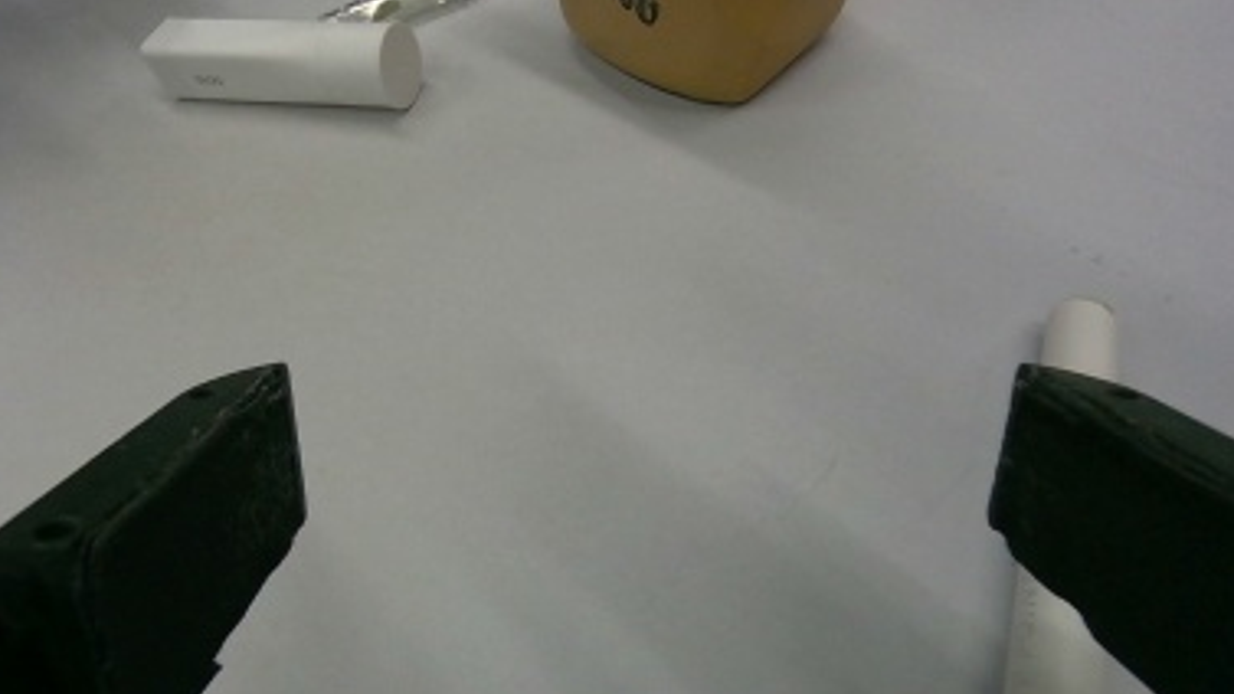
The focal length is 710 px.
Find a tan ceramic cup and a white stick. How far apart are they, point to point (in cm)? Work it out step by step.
Tan ceramic cup: at (698, 14), depth ≈ 17.7 cm
White stick: at (1058, 659), depth ≈ 11.5 cm
Difference in the image plane ≈ 14.2 cm
Depth difference = 17.7 - 11.5 = 6.2 cm
Total distance = √(difference in the image plane² + depth difference²) = √(14.2² + 6.2²) = 15.5 cm
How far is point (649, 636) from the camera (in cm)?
12.6
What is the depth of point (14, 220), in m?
0.21
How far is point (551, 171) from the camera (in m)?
0.20
